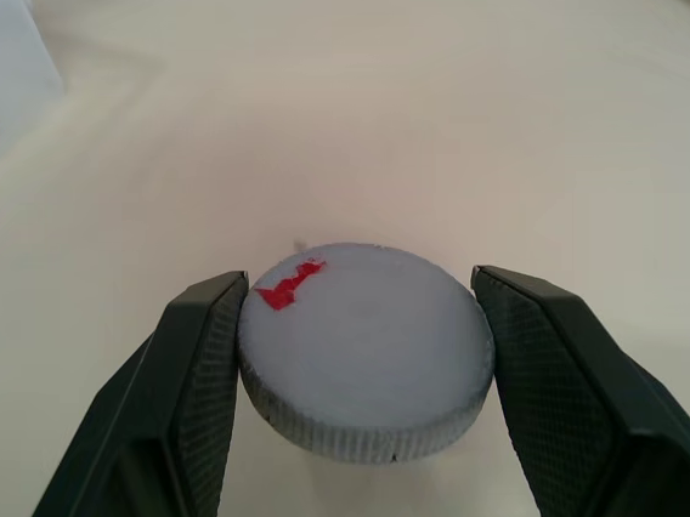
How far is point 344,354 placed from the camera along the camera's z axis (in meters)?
0.082

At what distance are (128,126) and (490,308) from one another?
164 mm

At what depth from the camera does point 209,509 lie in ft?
0.220

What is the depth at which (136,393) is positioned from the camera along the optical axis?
2.39 inches

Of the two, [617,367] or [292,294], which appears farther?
[292,294]

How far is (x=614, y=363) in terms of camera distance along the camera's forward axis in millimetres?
64

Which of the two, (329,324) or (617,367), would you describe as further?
(329,324)

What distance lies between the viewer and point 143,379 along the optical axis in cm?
6.2

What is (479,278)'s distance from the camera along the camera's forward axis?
0.314ft

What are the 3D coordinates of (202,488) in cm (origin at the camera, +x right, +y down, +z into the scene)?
(-2.0, 3.1, 6.5)

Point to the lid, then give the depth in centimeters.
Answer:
(365,348), 8.3 centimeters

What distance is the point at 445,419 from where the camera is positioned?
0.075m

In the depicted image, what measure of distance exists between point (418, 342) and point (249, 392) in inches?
1.19

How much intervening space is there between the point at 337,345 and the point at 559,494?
39 mm

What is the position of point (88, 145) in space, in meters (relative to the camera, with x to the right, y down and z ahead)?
(-0.102, -0.045, 0.183)

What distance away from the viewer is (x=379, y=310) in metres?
0.089

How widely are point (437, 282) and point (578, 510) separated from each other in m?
0.044
